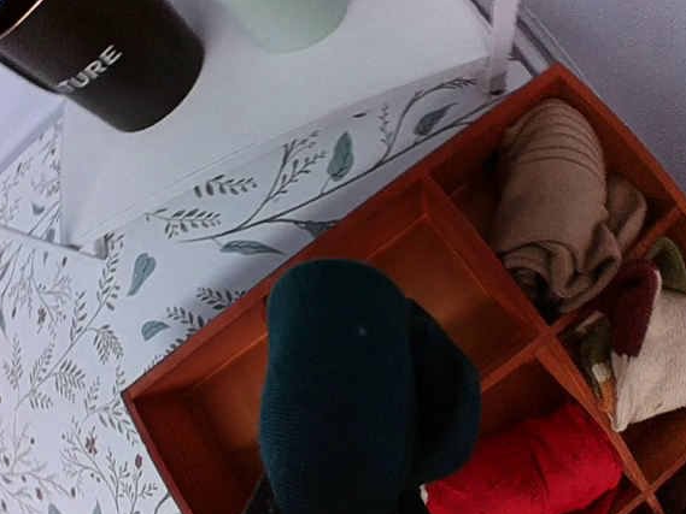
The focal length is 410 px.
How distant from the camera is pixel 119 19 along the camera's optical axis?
0.514 ft

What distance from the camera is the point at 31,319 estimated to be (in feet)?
0.882

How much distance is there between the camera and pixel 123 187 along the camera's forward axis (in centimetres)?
22.3

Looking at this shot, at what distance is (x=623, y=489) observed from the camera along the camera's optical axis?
0.124 meters

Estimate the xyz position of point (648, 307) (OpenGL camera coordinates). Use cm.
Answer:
(10.2, -1.6, -11.0)

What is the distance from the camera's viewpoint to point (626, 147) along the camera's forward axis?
14.8cm

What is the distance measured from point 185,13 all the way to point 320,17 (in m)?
0.125

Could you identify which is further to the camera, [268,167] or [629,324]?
[268,167]

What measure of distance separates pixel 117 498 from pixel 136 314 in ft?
0.432

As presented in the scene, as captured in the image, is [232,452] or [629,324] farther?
[232,452]

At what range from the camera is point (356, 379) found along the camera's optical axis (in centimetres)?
7.3

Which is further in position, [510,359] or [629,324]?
[510,359]

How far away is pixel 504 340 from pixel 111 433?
0.250m

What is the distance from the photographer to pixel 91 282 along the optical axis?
258mm

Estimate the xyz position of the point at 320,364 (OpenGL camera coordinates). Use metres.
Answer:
(-0.004, -0.020, -0.074)

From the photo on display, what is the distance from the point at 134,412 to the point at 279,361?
0.467ft

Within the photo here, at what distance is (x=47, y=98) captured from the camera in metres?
0.319

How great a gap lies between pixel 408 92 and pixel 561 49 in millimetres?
145

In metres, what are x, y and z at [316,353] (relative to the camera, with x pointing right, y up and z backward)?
(-0.005, -0.018, -0.075)

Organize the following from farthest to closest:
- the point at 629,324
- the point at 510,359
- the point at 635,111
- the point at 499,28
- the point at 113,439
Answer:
the point at 113,439 → the point at 635,111 → the point at 499,28 → the point at 510,359 → the point at 629,324

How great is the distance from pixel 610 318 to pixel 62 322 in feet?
1.110

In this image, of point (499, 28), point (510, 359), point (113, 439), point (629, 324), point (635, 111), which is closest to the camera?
point (629, 324)

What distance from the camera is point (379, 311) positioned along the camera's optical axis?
83 mm
